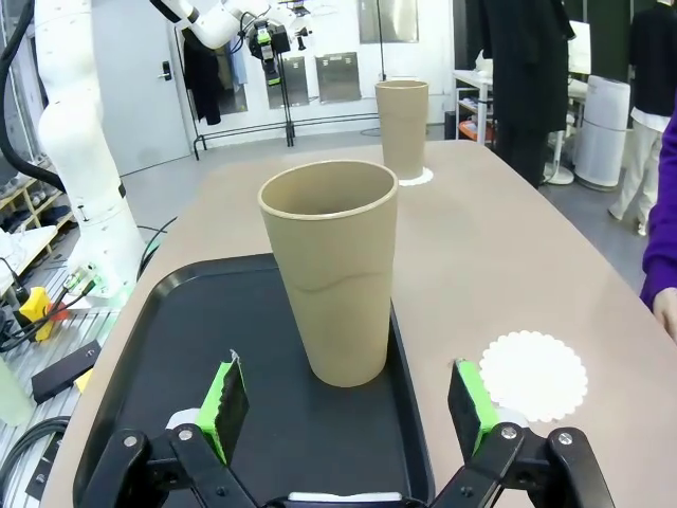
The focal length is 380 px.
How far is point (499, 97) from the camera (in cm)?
183.0
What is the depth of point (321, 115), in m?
3.764
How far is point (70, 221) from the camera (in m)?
2.684
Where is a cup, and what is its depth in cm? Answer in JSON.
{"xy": [328, 253], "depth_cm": 20.7}
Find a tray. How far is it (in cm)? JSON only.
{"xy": [313, 436], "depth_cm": 25.7}
